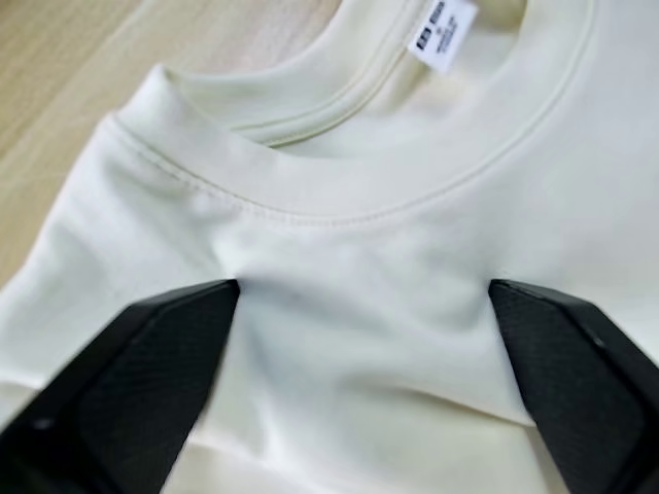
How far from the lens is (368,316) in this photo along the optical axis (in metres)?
0.09

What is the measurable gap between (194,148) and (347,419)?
0.09 m

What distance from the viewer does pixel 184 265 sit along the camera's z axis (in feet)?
0.31

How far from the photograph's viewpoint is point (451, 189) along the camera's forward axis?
0.09 meters

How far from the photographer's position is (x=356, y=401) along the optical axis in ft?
0.27

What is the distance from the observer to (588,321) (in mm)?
62

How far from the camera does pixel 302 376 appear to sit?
84 millimetres

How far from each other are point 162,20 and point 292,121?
0.09 m

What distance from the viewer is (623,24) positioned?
10.4 centimetres

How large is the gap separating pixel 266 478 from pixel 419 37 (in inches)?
5.79

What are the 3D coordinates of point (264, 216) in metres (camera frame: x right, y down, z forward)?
(-0.022, -0.015, 0.095)

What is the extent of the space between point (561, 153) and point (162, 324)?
0.378 feet

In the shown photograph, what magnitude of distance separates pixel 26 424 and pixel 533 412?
0.10 meters

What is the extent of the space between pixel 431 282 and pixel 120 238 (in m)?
0.09

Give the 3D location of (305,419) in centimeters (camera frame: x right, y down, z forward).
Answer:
(-0.8, 4.0, 8.1)

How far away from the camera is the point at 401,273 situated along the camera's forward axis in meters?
0.09

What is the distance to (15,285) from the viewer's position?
0.09 meters

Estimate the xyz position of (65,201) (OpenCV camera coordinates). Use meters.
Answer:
(-0.084, -0.020, 0.097)
